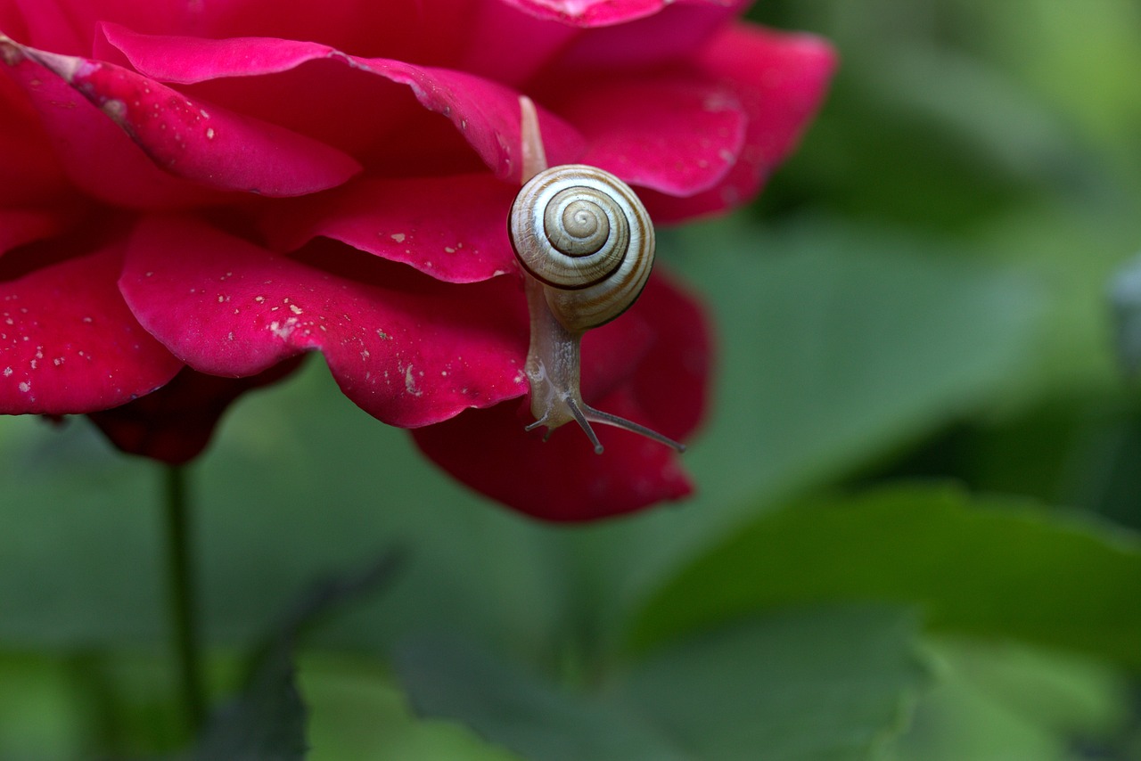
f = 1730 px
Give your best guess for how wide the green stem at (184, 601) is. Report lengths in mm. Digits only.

4

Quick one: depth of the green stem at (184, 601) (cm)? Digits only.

25.9

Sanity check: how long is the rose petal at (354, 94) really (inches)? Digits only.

2.2

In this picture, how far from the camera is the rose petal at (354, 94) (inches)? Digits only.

8.1

